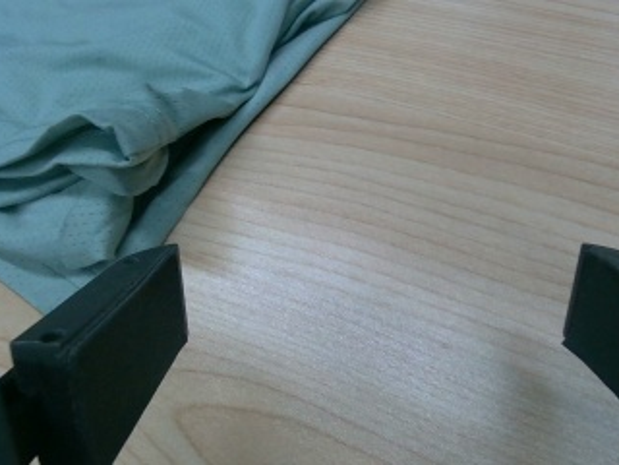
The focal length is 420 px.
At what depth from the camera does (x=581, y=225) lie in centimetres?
12.6

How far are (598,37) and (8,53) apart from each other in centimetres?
25.9

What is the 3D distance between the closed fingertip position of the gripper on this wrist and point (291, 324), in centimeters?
3.3

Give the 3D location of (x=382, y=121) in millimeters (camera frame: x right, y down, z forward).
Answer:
(28, -43, 161)

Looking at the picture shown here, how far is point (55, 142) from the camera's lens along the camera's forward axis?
134 millimetres

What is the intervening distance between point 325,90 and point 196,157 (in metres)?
0.060

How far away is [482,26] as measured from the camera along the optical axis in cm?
18.0

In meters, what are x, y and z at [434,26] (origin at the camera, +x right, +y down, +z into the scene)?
(0.056, -0.093, 0.184)

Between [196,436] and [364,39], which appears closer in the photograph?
[196,436]

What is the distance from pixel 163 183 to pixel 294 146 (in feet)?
0.164

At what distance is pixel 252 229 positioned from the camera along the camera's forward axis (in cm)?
14.6

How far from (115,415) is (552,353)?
0.104 metres

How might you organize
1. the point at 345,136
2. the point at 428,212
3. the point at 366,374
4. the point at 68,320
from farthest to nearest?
1. the point at 345,136
2. the point at 428,212
3. the point at 366,374
4. the point at 68,320

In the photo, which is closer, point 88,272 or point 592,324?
point 592,324

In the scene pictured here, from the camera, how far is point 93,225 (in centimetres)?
13.5

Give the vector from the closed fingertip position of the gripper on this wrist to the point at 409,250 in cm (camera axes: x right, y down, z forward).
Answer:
(1.5, -0.3, 2.1)

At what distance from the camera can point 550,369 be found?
0.107 m

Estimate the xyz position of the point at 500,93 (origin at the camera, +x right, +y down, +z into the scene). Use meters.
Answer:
(0.074, -0.054, 0.158)

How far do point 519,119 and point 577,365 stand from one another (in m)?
0.089

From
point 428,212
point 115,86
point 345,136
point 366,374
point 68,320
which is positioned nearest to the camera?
point 68,320

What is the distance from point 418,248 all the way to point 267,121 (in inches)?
3.20

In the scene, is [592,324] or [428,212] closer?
[592,324]

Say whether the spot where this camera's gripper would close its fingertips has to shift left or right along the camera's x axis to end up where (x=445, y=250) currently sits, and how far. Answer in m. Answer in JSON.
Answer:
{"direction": "right", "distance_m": 0.026}

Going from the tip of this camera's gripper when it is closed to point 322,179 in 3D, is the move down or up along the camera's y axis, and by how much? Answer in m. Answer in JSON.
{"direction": "up", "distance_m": 0.028}

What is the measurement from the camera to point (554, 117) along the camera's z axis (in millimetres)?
149

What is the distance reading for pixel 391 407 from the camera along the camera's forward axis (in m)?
0.111

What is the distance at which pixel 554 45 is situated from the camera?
16.8 cm
